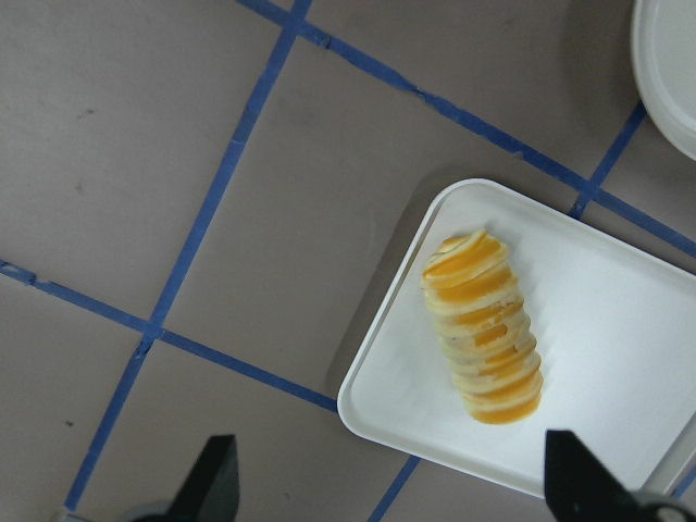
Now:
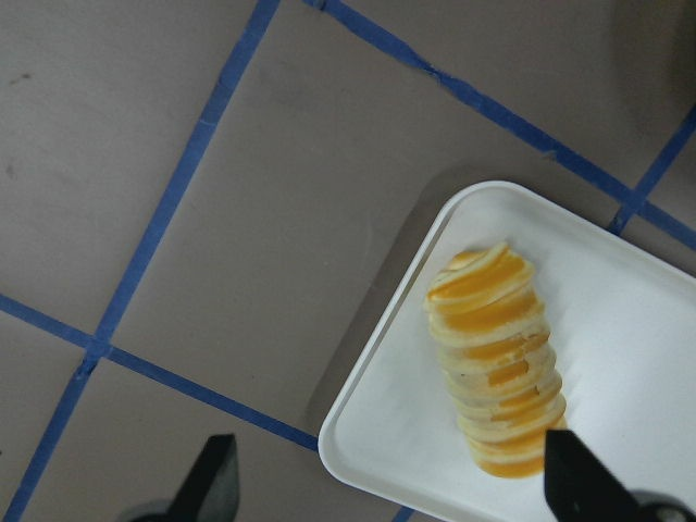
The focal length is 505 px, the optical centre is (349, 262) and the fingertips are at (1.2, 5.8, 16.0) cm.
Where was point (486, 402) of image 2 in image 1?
[473, 360]
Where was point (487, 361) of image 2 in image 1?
[473, 325]
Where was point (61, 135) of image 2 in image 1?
[119, 157]
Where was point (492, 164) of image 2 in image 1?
[471, 165]
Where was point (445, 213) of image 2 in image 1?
[434, 207]
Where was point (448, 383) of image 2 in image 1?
[442, 346]
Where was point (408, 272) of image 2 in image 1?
[406, 256]
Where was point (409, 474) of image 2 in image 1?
[414, 428]
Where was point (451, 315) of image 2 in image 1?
[442, 290]
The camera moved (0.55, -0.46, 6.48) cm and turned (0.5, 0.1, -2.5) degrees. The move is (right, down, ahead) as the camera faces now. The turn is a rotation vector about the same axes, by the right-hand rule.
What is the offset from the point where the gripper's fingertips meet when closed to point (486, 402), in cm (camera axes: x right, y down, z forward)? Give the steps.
Same point in image 1: (473, 360)
Lens distortion: small
With the camera's turn undone = (473, 360) rotated by (-0.5, -0.1, 2.5) degrees = (468, 370)
Parallax in y = 370 - 402 = -32 px
Pixels from centre = 370 - 262 = 108 px
Depth = (focal length · move down - pixels from centre · move ahead) / parallax = (505 · (-0.46) - 108 · 6.48) / (-32) = (-232.3 - 699.84) / (-32) = -932.14 / (-32) = 29.1 cm
Right of the camera = (x - centre x) · depth / focal length = (486 - 349) · 29.1 / 505 = 7.9 cm
Down from the camera = (y - centre y) · depth / focal length = (402 - 262) · 29.1 / 505 = 8.1 cm
Offset = (right, down, depth) - fingertips = (7.9, 8.1, 29.1) - (1.2, 5.8, 16.0) = (6.7, 2.3, 13.1) cm
Would the fingertips close on that exact spot? no
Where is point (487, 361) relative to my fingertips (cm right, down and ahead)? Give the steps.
Same point in image 1: (473, 325)
Lens distortion: small
With the camera's turn undone = (473, 325) rotated by (-0.5, -0.1, 2.5) degrees = (469, 335)
Parallax in y = 335 - 361 = -26 px
Pixels from centre = 335 - 262 = 73 px
Depth = (focal length · move down - pixels from centre · move ahead) / parallax = (505 · (-0.46) - 73 · 6.48) / (-26) = (-232.3 - 473.04) / (-26) = -705.34 / (-26) = 27.1 cm
Right of the camera = (x - centre x) · depth / focal length = (487 - 349) · 27.1 / 505 = 7.4 cm
Down from the camera = (y - centre y) · depth / focal length = (361 - 262) · 27.1 / 505 = 5.3 cm
Offset = (right, down, depth) - fingertips = (7.4, 5.3, 27.1) - (1.2, 5.8, 16.0) = (6.2, -0.5, 11.1) cm
Would the fingertips close on that exact spot? no
